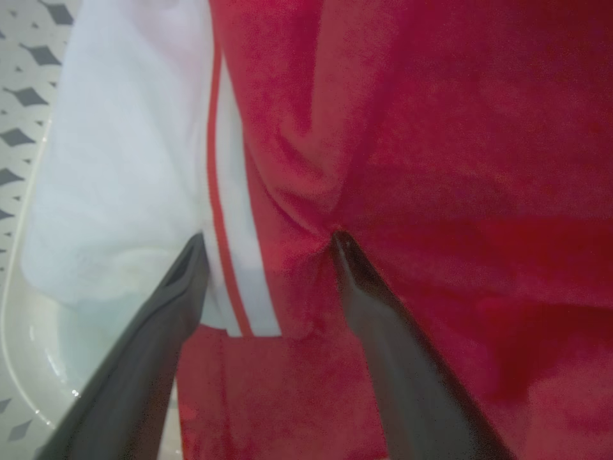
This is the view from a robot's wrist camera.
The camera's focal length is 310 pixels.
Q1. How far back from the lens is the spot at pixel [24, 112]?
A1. 9cm

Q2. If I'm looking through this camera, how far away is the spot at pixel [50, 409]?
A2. 11cm

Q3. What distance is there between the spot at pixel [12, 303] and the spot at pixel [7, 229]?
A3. 3cm

